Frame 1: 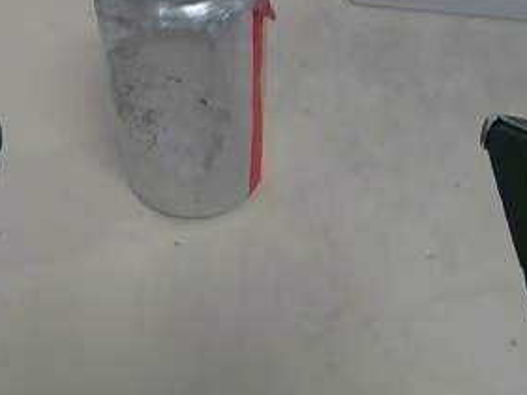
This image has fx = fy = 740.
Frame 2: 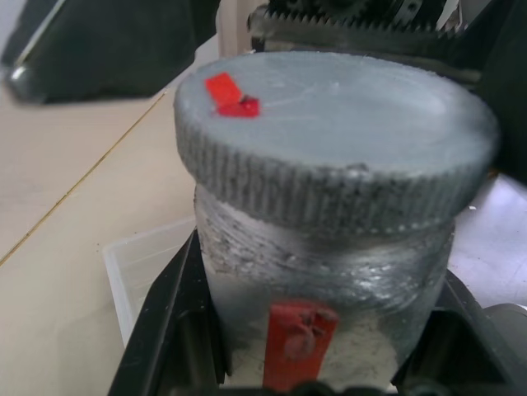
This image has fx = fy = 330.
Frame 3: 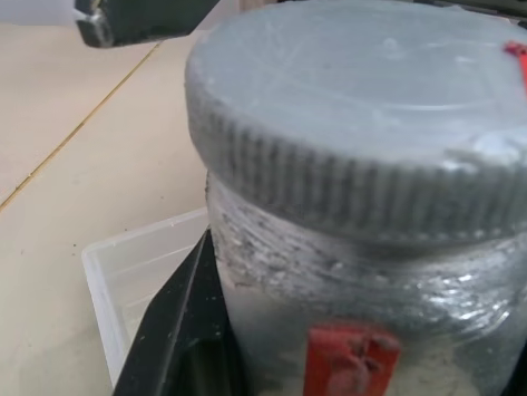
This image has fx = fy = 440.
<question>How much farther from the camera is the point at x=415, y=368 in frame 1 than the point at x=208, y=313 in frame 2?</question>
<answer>16.9 cm.</answer>
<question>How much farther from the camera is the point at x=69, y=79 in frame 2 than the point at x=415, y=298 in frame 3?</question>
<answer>2.4 cm.</answer>
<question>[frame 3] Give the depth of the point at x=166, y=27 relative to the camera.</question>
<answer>7.1 cm.</answer>
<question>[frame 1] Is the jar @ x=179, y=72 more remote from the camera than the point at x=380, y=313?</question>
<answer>No.</answer>
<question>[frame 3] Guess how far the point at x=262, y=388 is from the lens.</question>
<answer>6.4 cm.</answer>
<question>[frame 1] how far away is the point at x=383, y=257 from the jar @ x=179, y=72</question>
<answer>9.5 cm.</answer>
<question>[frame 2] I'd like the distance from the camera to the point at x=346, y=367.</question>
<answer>6.0 cm.</answer>
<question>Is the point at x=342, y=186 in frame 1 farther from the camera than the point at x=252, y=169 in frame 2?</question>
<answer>Yes.</answer>
